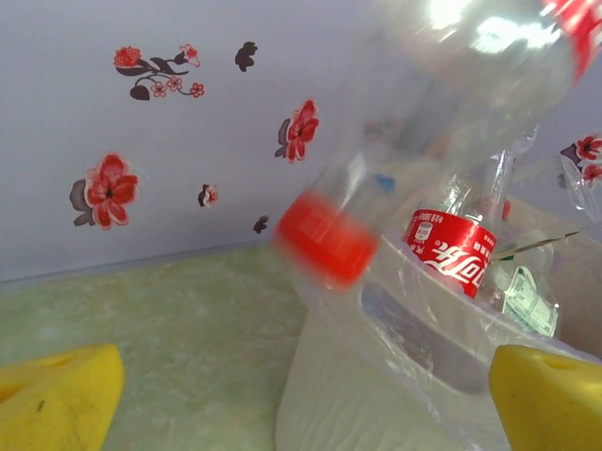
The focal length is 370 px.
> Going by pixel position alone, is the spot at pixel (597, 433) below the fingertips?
Yes.
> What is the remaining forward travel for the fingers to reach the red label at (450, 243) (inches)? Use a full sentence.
Along the gripper's pointing direction, the red label at (450, 243) lies ahead of the fingertips by 5.4 in.
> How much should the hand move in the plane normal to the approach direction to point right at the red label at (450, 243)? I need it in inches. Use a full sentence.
The in-plane displacement from the gripper axis to the red label at (450, 243) amounts to 3.7 in to the right and 2.2 in down.
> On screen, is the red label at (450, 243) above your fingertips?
Yes.
